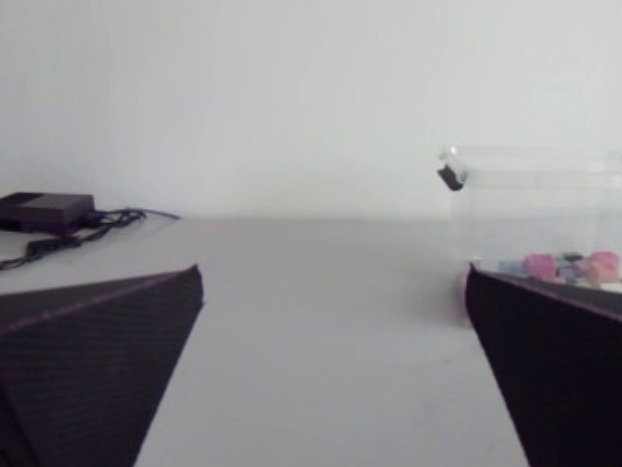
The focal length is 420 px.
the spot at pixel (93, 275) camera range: 57 cm
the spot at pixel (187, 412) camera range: 32 cm
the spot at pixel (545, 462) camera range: 7 cm
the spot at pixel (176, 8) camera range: 71 cm
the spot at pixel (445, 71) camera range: 71 cm
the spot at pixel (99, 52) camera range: 74 cm
